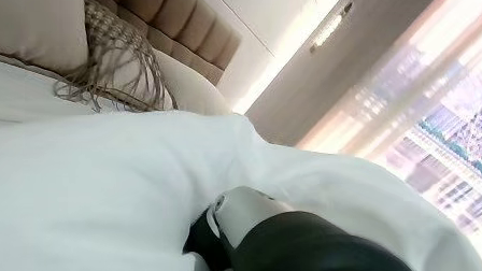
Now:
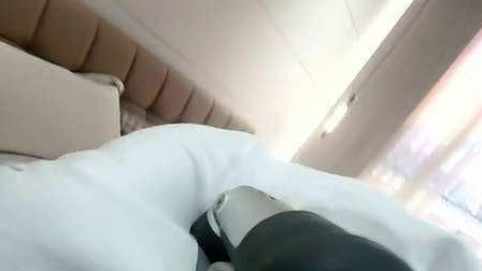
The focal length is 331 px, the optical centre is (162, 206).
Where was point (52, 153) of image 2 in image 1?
[2, 45]
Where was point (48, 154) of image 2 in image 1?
out of view
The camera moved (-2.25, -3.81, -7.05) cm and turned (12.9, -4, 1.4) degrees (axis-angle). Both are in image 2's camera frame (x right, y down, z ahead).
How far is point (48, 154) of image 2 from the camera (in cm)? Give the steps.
Match in image 1: out of view, so can't triangulate
Depth by eye ~ 94.9 cm
